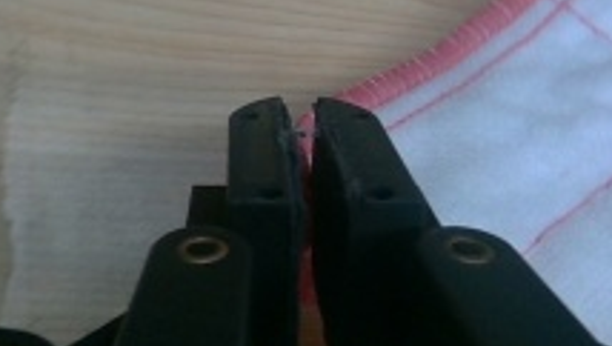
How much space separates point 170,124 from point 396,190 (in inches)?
2.57

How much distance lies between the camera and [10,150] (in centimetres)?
11.9

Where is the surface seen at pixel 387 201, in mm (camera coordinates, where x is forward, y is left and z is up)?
(79, -10, -3)

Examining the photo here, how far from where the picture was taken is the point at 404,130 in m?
0.14

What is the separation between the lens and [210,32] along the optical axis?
143mm

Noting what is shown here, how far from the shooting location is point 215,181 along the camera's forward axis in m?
0.13

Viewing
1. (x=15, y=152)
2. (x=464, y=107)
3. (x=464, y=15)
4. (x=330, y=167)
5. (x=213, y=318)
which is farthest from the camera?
(x=464, y=15)

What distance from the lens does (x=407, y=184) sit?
84 mm

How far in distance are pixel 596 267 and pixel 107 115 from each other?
10.4 centimetres

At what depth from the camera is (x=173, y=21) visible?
5.57 inches

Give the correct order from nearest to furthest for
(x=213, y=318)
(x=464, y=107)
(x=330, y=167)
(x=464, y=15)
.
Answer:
1. (x=213, y=318)
2. (x=330, y=167)
3. (x=464, y=107)
4. (x=464, y=15)

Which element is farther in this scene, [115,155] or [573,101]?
[573,101]

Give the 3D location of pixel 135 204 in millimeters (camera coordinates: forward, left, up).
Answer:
(122, 34, -6)

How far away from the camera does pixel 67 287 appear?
0.11 meters

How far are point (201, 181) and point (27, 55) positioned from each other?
1.86 inches

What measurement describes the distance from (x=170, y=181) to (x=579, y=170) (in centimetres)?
9.1

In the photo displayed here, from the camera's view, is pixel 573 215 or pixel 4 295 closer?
pixel 4 295

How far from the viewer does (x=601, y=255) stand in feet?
0.44

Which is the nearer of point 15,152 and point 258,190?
point 258,190

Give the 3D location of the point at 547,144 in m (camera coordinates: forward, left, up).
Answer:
(0.146, -0.054, 0.007)

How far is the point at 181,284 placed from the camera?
0.07 m

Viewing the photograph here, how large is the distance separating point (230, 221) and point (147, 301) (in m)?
0.02

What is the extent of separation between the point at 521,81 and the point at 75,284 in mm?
113
